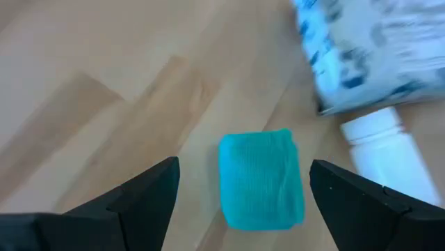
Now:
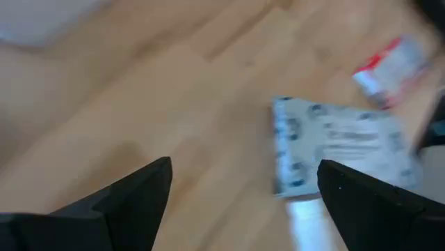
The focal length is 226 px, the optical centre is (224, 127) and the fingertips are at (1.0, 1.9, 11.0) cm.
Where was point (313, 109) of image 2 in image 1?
out of view
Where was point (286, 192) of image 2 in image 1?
[338, 104]
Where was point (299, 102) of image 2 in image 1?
out of view
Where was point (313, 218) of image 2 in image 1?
[389, 135]
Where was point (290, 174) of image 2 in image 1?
[341, 67]
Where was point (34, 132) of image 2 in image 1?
out of view
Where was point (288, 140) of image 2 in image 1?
[326, 23]
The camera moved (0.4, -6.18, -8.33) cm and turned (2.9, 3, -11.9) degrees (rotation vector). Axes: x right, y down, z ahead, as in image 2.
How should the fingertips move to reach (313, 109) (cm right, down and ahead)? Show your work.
In image 1: out of view, so can't triangulate
Estimated depth ≈ 26.5 cm
Right of the camera = (x - centre x) · depth / focal length = (313 - 224) · 26.5 / 226 = 10.4 cm
Down from the camera = (y - centre y) · depth / focal length = (109 - 127) · 26.5 / 226 = -2.1 cm
From the fingertips = (right, down, depth) - fingertips = (10.4, -2.1, 26.5) - (1.0, 1.9, 11.0) = (9.4, -4.0, 15.5) cm
Would the fingertips close on that exact spot? no
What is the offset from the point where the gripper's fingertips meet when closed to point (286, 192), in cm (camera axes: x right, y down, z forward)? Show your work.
In image 1: (338, 104)
Lens distortion: small
Without the rotation = (338, 104) rotated by (-2.9, -3, 11.9) degrees = (325, 138)
Shift in y = 138 - 192 = -54 px
Pixels from centre = 138 - 127 = 11 px
Depth = (focal length · move down - pixels from centre · move ahead) / shift = (226 · (-6.18) - 11 · (-8.33)) / (-54) = (-1396.68 - (-91.63)) / (-54) = -1305.05 / (-54) = 24.2 cm
Right of the camera = (x - centre x) · depth / focal length = (286 - 224) · 24.2 / 226 = 6.6 cm
Down from the camera = (y - centre y) · depth / focal length = (192 - 127) · 24.2 / 226 = 7.0 cm
From the fingertips = (right, down, depth) - fingertips = (6.6, 7.0, 24.2) - (1.0, 1.9, 11.0) = (5.6, 5.1, 13.2) cm
Would the fingertips close on that exact spot? no
